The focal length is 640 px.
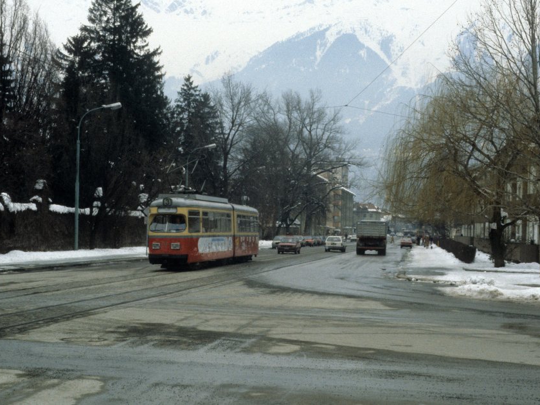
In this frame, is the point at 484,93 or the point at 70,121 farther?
the point at 70,121

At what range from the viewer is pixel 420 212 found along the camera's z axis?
28893mm

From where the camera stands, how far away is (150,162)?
48175mm

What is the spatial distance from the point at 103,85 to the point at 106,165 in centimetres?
1346

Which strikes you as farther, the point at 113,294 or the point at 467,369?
the point at 113,294

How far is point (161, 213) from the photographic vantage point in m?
26.9

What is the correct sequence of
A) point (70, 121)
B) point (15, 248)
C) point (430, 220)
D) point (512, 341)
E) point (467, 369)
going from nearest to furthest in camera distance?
point (467, 369)
point (512, 341)
point (430, 220)
point (15, 248)
point (70, 121)

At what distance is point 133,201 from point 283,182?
99.1 feet

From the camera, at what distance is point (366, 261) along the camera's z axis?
4016 cm

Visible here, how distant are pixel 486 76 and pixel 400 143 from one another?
4.85 m

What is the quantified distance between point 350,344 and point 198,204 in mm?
18866

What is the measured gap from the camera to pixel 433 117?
90.7 feet

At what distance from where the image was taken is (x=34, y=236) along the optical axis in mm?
37533

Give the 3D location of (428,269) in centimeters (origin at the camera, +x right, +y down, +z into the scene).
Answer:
(758, 321, 3088)

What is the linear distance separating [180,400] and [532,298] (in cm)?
1366

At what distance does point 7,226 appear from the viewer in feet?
116

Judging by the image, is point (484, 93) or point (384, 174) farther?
point (384, 174)

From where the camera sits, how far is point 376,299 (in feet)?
54.6

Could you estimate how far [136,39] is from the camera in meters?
63.5

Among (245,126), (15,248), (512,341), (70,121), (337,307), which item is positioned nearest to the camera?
(512,341)

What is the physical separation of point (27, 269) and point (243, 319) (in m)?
18.3

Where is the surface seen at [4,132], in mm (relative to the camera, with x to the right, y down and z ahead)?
(-14018, -3678, 33686)

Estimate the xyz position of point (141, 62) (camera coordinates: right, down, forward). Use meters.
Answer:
(-12.64, -13.77, 62.84)
